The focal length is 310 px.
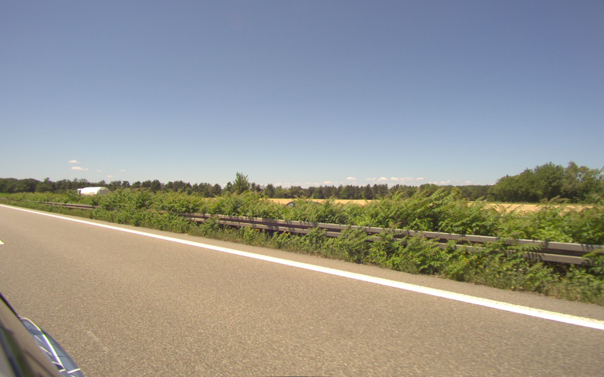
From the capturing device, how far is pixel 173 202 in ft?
42.1

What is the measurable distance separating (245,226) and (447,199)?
574 centimetres

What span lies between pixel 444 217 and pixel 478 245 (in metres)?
1.12

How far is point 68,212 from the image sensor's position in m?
22.0

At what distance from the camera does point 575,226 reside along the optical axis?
4.88m

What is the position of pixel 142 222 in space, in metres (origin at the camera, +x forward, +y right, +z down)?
(13.44, -6.63, 1.46)

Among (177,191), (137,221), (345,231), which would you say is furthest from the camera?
(177,191)

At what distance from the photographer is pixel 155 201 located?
1517 centimetres

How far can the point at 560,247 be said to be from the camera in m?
4.73

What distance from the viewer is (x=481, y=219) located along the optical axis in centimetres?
597

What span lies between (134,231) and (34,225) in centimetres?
678

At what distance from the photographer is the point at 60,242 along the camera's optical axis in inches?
380

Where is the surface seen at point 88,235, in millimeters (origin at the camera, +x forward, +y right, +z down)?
(11185, -7435, 1654)

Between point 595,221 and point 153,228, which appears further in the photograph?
point 153,228

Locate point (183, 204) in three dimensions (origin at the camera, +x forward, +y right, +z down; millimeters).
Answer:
(12093, -4387, 629)

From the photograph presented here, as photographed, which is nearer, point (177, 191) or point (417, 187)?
point (417, 187)

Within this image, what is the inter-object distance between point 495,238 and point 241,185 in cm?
4379

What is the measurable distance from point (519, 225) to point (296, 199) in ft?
20.7

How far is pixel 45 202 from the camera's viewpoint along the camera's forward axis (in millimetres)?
28720

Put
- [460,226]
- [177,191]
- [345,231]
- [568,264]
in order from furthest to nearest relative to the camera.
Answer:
1. [177,191]
2. [345,231]
3. [460,226]
4. [568,264]

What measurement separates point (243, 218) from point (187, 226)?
298 cm

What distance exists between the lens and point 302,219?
825cm

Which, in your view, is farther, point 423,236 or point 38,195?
point 38,195
